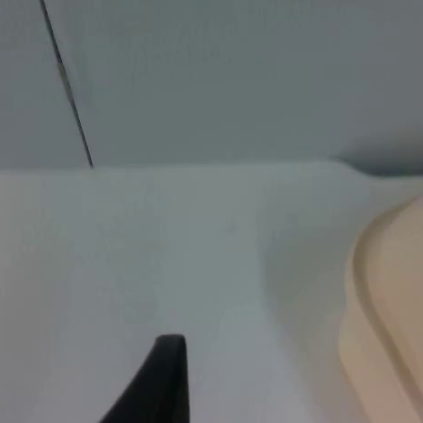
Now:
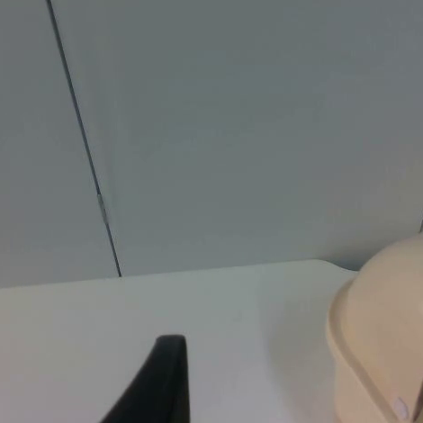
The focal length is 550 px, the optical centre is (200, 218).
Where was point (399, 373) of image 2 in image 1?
out of view
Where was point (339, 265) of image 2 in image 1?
[355, 166]
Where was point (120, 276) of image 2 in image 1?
[90, 167]
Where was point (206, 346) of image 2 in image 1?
[190, 261]
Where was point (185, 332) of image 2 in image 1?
[166, 241]
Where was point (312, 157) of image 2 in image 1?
[349, 33]
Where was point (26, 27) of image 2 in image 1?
out of view
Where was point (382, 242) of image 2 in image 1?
[413, 144]
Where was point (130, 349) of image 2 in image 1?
[100, 258]
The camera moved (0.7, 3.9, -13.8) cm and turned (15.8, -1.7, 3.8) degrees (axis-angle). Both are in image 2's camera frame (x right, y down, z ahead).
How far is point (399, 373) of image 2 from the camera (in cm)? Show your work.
In image 1: out of view, so can't triangulate
Estimated depth ~ 41.8 cm
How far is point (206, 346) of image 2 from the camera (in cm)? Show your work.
In image 1: (190, 261)
Lens distortion: small
Corrected for the turn = (190, 261) rotated by (-15.8, 1.7, -3.8) degrees = (215, 421)
Shift in y = 421 - 346 = 75 px
Pixels from centre = 421 - 218 = 203 px
Depth = (focal length * move down - pixels from centre * move ahead) / shift = (550 * 3.9 - 203 * (-13.8)) / 75 = (2145 - (-2801.4)) / 75 = 4946.4 / 75 = 66.0 cm
